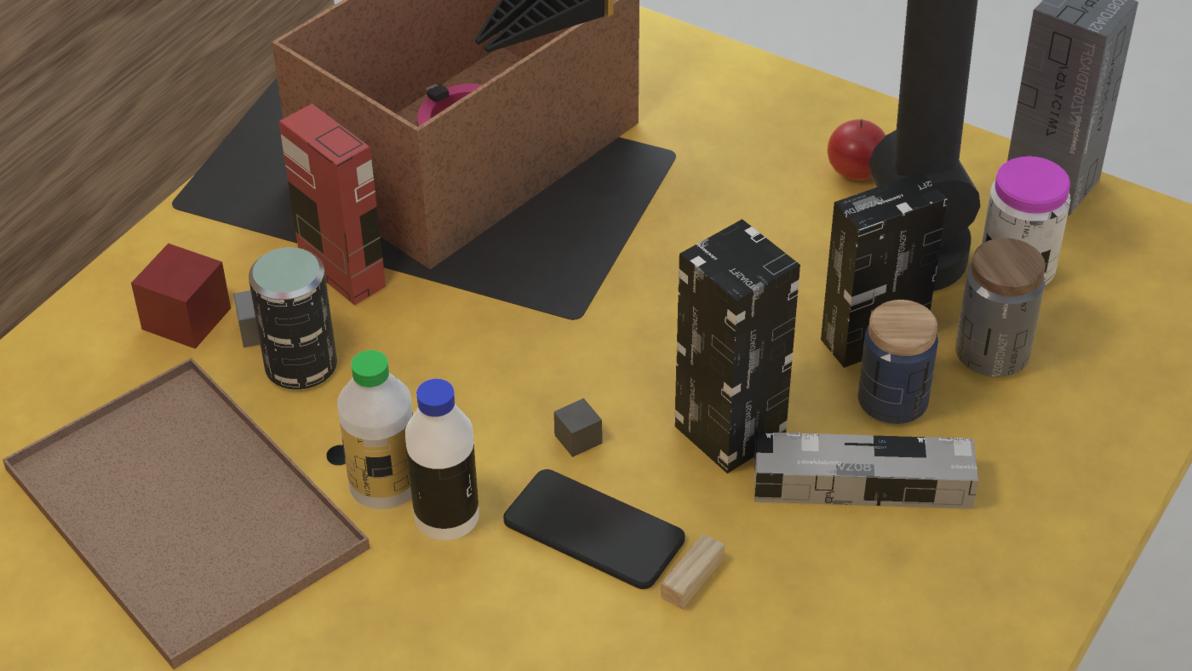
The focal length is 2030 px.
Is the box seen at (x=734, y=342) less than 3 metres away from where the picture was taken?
Yes
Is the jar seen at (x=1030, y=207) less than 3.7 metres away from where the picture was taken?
Yes
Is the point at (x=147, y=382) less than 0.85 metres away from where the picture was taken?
No
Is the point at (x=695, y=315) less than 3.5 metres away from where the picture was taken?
Yes
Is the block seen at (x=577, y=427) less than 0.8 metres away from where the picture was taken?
No
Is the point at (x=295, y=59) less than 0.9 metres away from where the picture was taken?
No
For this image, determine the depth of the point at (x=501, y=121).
Somewhere near 1.92 metres.
